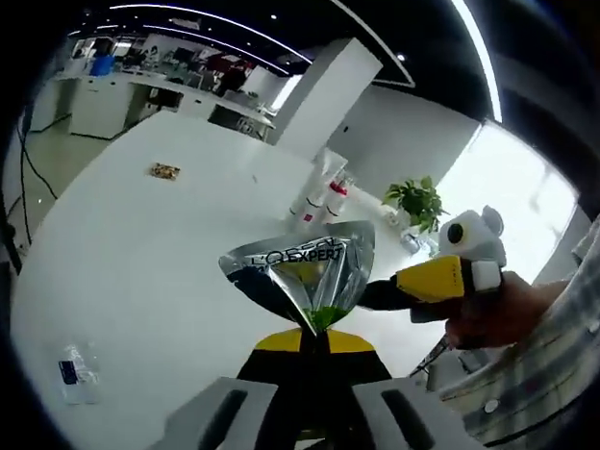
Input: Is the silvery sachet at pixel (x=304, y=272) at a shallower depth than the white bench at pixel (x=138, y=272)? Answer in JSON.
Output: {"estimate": true}
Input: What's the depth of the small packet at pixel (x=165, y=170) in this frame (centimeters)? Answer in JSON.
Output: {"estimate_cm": 36.1}
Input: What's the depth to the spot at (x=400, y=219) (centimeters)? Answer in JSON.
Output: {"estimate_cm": 103.1}
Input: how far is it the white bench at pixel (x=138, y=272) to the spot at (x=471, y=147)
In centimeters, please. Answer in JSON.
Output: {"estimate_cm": 298.4}
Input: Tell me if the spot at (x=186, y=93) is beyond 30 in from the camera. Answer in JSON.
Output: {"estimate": true}
